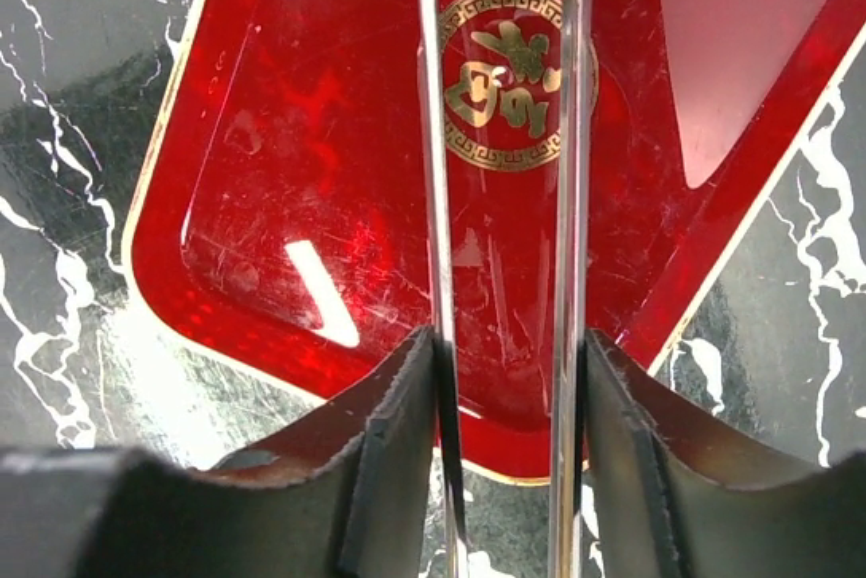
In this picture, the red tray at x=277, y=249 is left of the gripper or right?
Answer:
left
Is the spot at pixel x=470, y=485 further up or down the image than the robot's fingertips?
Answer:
down
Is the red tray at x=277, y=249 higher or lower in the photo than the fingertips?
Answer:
higher
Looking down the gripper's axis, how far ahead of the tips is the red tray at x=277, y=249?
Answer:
5.7 cm
